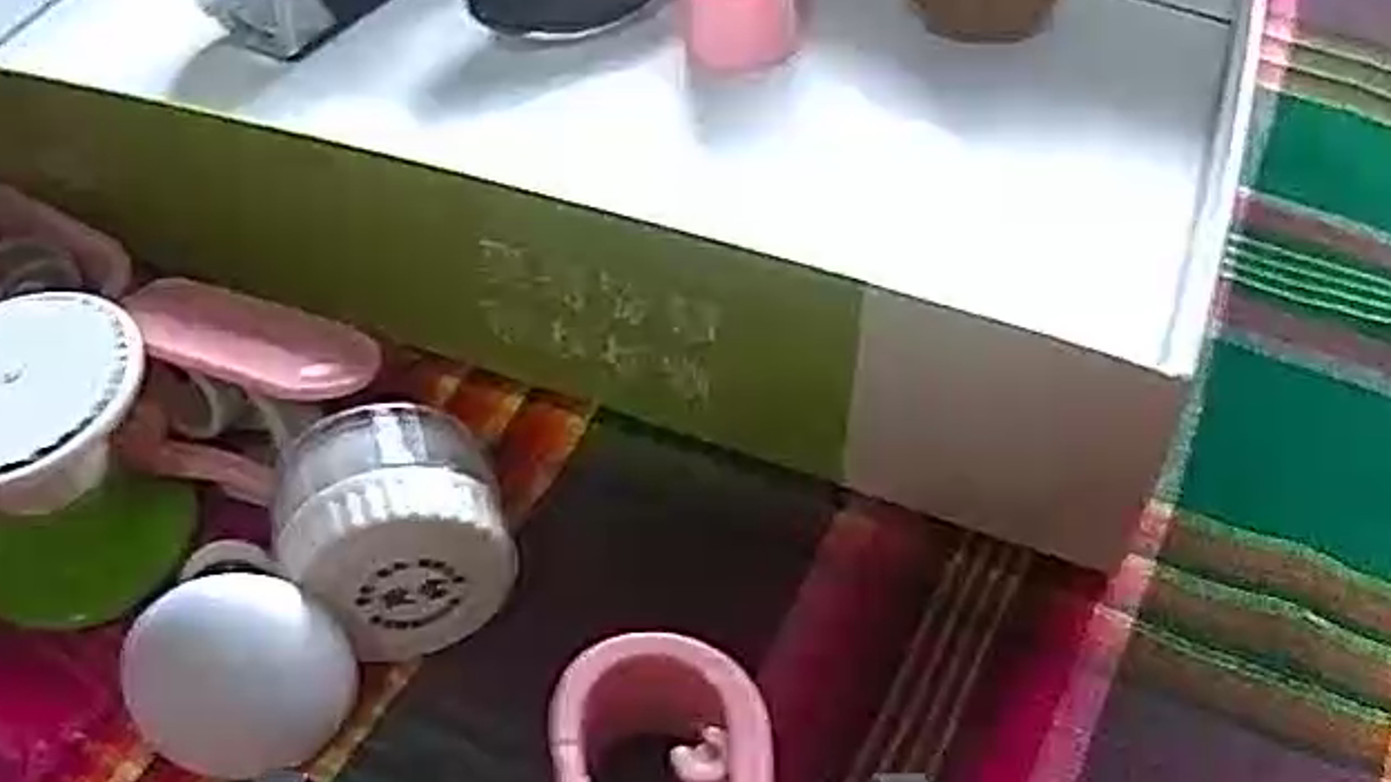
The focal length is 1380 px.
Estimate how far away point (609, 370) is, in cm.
17.9
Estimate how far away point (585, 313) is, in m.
0.173
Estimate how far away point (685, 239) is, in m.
0.155
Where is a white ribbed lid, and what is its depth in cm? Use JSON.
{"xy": [393, 509], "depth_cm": 14.7}
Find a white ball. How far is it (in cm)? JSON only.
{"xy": [239, 673], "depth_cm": 14.2}
